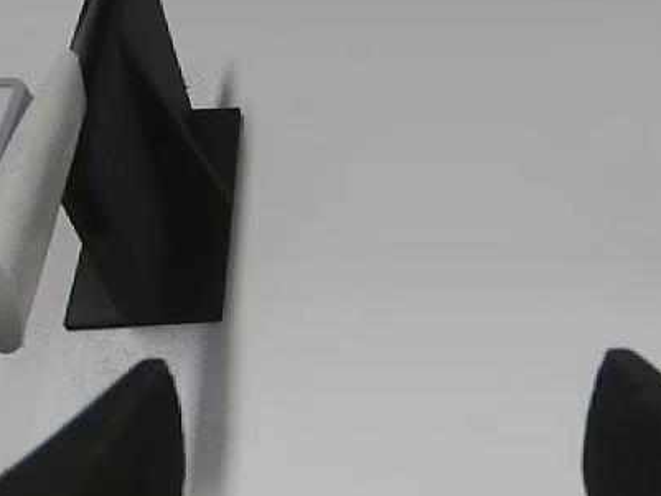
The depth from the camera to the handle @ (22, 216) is 26.9 centimeters.
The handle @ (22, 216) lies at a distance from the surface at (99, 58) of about 11.1 centimeters.
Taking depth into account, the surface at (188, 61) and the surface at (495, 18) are 20.7 centimeters apart.
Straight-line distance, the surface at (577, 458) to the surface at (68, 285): 26.8 centimeters.
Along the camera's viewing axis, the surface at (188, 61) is 54.0 centimeters out.
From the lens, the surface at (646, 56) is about 51.0 centimeters away.
